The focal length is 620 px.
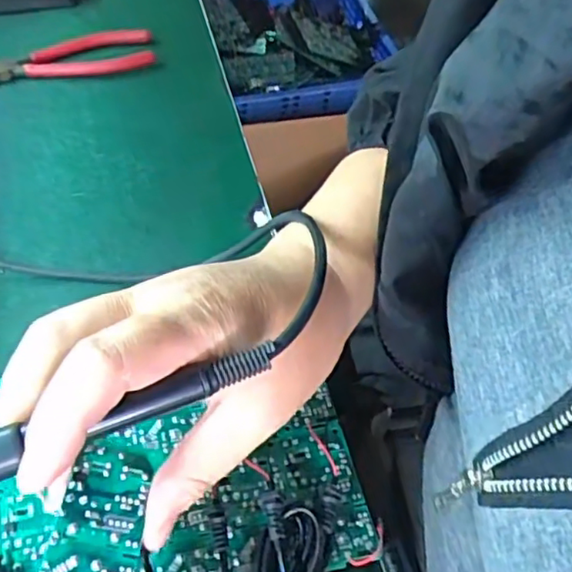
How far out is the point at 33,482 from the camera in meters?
0.188

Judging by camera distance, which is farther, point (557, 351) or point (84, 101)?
point (84, 101)

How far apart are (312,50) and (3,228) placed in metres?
1.009

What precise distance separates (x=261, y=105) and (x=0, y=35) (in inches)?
27.14

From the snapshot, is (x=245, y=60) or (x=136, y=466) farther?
(x=245, y=60)

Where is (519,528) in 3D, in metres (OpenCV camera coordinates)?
(0.074, 0.077, 0.205)

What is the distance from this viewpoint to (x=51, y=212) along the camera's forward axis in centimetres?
40.0

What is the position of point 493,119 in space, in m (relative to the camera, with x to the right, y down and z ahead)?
(0.063, -0.051, 0.195)

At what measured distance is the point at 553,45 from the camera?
0.601 ft

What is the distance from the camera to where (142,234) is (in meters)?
0.394

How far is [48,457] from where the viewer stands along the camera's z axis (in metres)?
0.187

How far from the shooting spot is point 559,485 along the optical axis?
0.193 metres

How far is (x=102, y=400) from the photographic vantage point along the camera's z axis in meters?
0.190

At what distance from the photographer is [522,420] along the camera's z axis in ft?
0.690

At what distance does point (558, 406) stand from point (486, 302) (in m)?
0.051

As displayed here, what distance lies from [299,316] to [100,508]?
104 millimetres

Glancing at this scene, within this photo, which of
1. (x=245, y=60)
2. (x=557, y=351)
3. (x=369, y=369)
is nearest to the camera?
(x=557, y=351)

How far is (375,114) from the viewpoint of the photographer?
34.9cm

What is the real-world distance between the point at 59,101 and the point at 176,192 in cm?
12.8

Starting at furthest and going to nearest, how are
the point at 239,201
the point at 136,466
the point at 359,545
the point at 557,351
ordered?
the point at 239,201
the point at 359,545
the point at 136,466
the point at 557,351

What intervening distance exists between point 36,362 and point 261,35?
1.168 meters

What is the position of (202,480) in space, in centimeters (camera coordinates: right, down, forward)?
(-3.2, 7.4, 23.3)
